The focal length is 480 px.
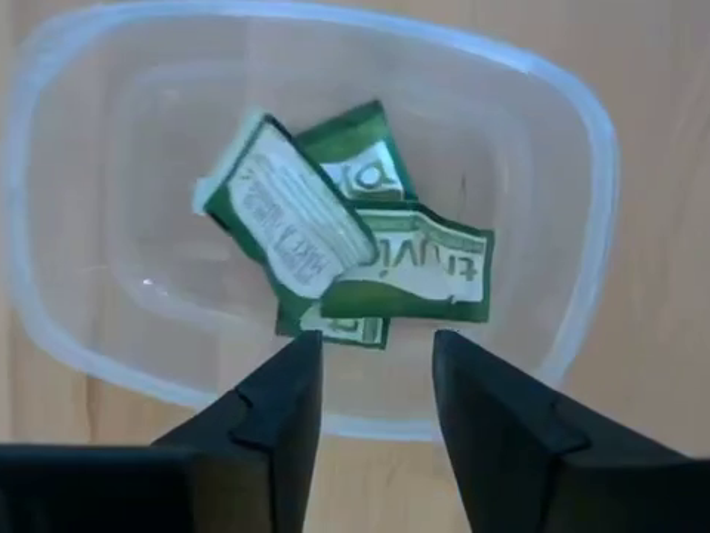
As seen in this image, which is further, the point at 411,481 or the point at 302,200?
the point at 411,481

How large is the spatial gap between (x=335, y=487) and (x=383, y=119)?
5.12 inches

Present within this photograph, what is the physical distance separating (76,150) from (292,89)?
7.8 centimetres

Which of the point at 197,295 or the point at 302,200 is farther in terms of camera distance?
the point at 197,295

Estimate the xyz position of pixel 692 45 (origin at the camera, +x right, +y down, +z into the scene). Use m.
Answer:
(0.095, -0.063, 0.143)

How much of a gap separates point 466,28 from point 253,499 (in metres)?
0.141

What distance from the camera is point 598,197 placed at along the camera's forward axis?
0.152 metres

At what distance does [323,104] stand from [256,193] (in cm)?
3.8

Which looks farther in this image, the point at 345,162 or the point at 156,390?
the point at 156,390

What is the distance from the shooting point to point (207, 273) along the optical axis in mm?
162

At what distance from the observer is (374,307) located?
0.146 meters

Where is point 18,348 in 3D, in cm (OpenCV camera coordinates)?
(-12.9, 3.2, 17.3)

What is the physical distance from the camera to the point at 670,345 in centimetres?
15.9

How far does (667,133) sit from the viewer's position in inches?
5.81

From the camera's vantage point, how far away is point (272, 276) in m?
0.142

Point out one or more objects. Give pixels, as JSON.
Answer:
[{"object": "clear bin", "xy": [64, 339]}]

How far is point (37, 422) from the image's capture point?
179mm

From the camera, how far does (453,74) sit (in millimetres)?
148
